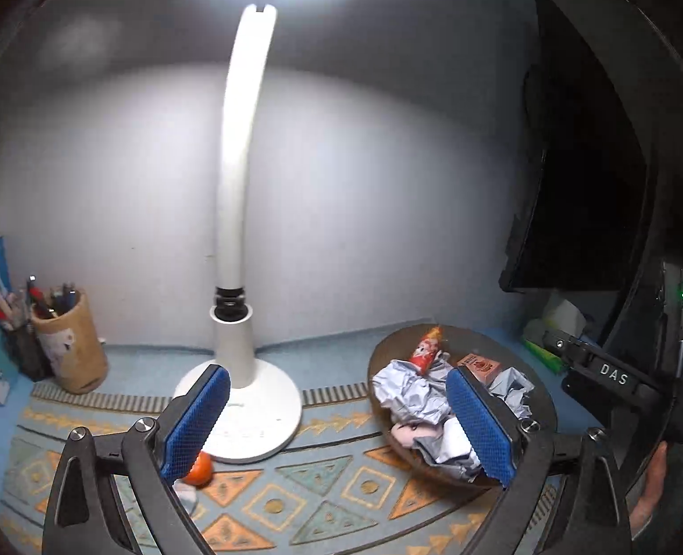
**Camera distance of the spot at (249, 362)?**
About 29.7 cm.

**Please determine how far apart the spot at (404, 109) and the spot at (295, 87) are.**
About 13.9 cm.

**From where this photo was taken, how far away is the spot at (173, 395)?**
About 27.6 cm.

